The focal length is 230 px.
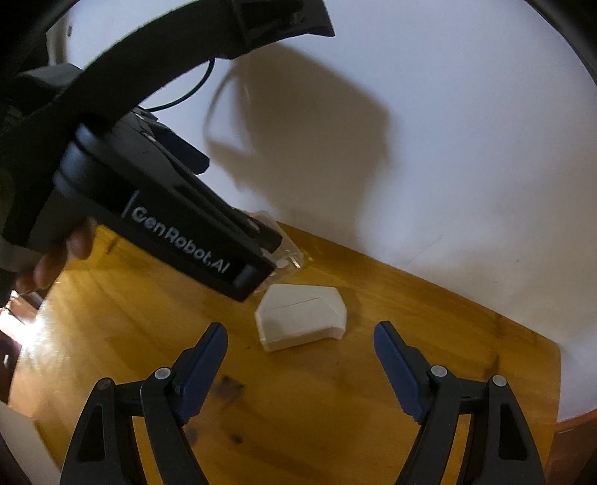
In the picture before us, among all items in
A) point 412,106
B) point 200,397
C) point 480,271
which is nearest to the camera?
point 200,397

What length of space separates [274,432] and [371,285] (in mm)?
146

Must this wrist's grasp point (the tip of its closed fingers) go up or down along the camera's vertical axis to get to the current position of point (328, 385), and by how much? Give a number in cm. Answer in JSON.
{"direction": "down", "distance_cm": 5.6}

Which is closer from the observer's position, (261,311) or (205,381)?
(205,381)

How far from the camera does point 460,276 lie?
0.17 metres

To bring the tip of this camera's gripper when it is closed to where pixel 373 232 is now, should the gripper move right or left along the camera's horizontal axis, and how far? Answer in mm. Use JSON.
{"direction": "right", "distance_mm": 61}

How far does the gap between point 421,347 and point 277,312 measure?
0.403 ft

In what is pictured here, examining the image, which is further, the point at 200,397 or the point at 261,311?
the point at 261,311

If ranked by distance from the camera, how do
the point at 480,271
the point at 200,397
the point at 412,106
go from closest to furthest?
the point at 200,397 → the point at 412,106 → the point at 480,271

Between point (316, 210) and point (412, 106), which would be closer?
point (412, 106)

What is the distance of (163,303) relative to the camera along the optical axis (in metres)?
0.18

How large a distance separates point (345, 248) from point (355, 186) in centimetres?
7.2

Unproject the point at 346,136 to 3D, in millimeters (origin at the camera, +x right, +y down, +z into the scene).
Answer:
(30, -81, 137)

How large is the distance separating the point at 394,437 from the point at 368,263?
15.6cm

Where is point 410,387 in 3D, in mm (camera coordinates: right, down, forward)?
(41, 49, 69)

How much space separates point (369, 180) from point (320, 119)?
0.06 m

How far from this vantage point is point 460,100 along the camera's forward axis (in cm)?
8.4

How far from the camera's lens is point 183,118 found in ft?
0.58

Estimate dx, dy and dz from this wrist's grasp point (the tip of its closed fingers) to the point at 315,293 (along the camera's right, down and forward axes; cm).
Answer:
(0.9, -1.0, 3.8)

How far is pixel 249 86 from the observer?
0.13m

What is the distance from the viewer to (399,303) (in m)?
0.19

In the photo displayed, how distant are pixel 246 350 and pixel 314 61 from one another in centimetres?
20.7

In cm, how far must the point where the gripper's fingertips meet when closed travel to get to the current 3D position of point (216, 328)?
5.2

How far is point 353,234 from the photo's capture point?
0.20 m

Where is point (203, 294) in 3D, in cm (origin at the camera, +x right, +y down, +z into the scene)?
(-8.6, 3.3, 18.6)

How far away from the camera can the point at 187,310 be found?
0.579 feet

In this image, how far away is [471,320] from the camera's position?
0.568 feet
